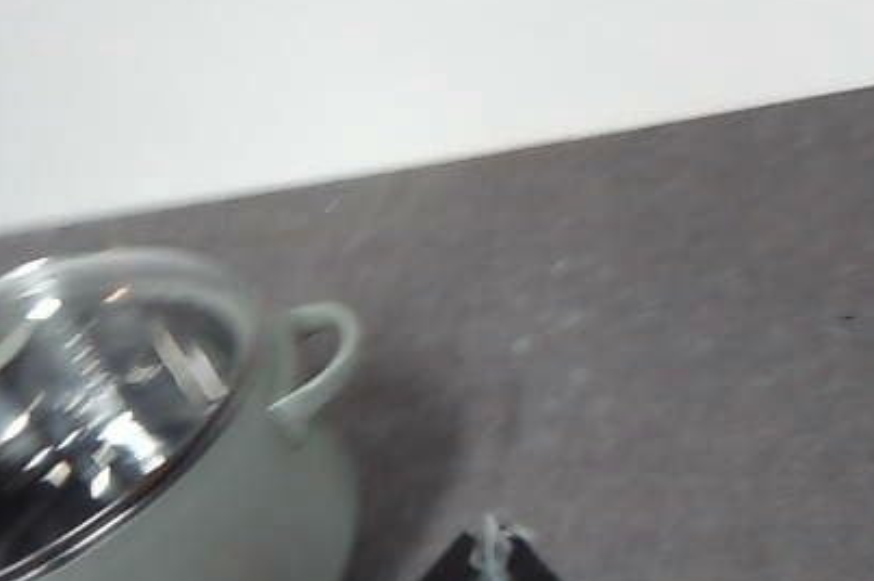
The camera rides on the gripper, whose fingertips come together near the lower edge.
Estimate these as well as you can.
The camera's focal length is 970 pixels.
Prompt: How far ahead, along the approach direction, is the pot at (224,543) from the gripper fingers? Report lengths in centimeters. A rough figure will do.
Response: 21 centimeters.

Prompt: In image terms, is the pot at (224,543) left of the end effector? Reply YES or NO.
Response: YES.

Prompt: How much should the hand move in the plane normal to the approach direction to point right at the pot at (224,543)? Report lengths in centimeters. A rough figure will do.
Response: Left by 10 centimeters / down by 13 centimeters.

